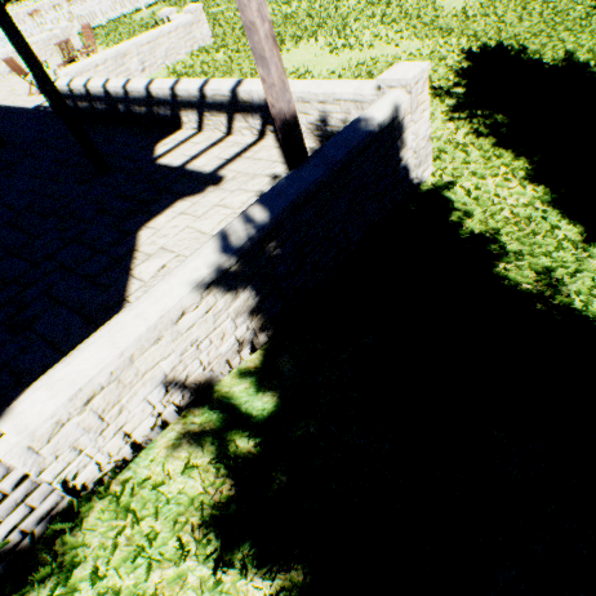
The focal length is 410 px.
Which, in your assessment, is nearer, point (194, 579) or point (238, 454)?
point (194, 579)

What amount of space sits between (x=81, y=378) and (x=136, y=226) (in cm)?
345

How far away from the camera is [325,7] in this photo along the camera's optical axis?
43.4ft

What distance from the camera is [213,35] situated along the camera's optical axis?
552 inches

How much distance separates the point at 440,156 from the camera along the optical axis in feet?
20.5

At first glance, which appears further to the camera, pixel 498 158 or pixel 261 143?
pixel 261 143

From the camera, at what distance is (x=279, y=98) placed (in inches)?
142

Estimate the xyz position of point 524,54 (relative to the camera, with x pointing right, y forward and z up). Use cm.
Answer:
(480, 831, 514)

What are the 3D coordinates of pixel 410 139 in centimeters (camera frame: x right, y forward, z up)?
(138, 490, 192)

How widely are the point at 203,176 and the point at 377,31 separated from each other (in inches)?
292

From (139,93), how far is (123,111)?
1.11 m

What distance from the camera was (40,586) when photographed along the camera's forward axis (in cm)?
269

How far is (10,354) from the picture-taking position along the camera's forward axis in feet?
14.7

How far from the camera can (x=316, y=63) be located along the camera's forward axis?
32.4 feet

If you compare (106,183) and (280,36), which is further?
(280,36)

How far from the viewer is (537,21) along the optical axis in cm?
914

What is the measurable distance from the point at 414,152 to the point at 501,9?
8112mm

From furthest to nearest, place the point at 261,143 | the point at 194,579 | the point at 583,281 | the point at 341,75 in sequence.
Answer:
the point at 341,75, the point at 261,143, the point at 583,281, the point at 194,579

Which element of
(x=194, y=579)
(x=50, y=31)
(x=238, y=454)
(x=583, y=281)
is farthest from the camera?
(x=50, y=31)

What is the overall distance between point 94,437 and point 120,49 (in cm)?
1206

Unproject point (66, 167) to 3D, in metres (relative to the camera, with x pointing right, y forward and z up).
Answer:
(-4.32, 8.23, 2.47)

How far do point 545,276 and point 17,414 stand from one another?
469 cm

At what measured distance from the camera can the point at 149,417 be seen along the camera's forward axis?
10.5ft
